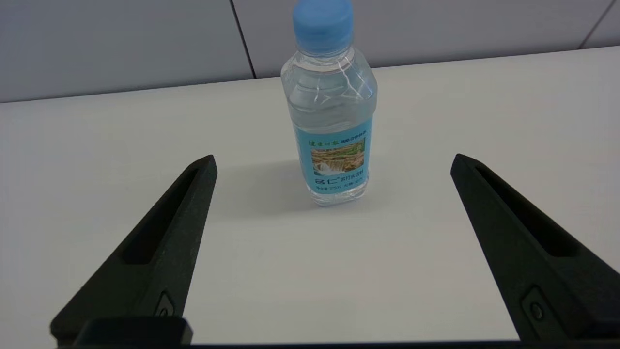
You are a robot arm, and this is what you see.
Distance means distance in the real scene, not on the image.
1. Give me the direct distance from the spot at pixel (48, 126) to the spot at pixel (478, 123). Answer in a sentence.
Between the spot at pixel (48, 126) and the spot at pixel (478, 123), the distance is 51.7 cm.
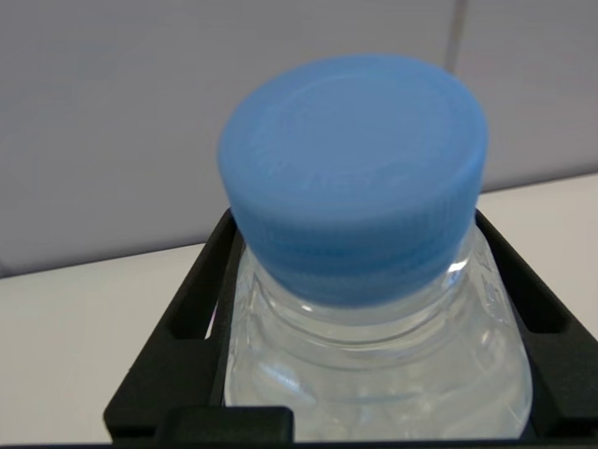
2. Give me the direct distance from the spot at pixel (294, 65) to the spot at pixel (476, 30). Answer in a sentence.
Between the spot at pixel (294, 65) and the spot at pixel (476, 30), the distance is 13.9 cm.
